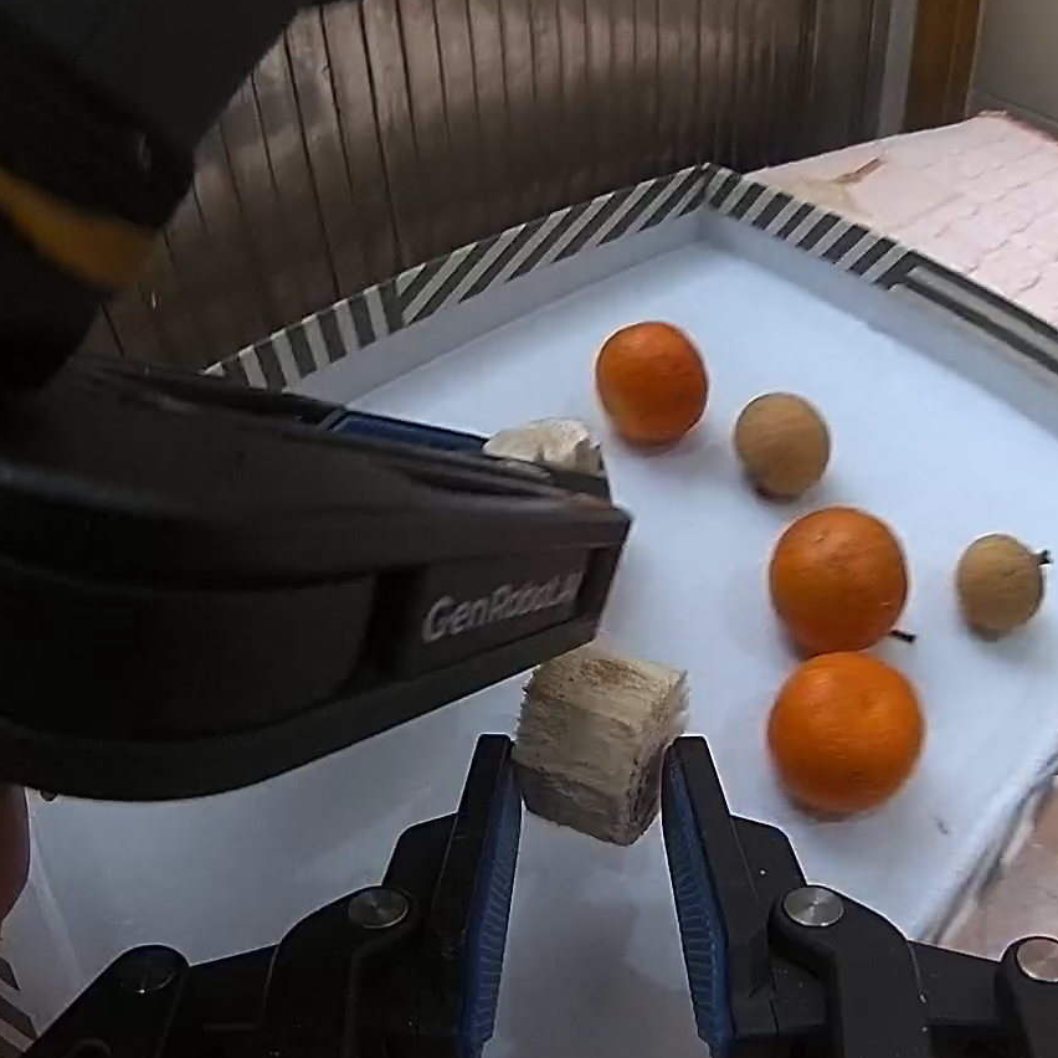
After rotating the photo 90 degrees clockwise, is the beige crumbly chunk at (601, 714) lower or higher than the small brown round fruit at (780, 434)? Answer in JSON.
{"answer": "higher"}
Someone says the small brown round fruit at (780, 434) is farther from the camera than the beige crumbly chunk. Are they right? Answer in JSON.
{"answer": "yes"}
To tow the small brown round fruit at (780, 434) over to the beige crumbly chunk, which way should the robot drag it, right or left? Answer in JSON.
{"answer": "left"}
If the image is covered over from the bottom upward, is the beige crumbly chunk hidden before the small brown round fruit at (780, 434)? Answer in JSON.
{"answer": "yes"}
Suppose the image is mirrored top-to-bottom; is the small brown round fruit at (780, 434) then positioned lower in it than the beige crumbly chunk? Answer in JSON.
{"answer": "yes"}
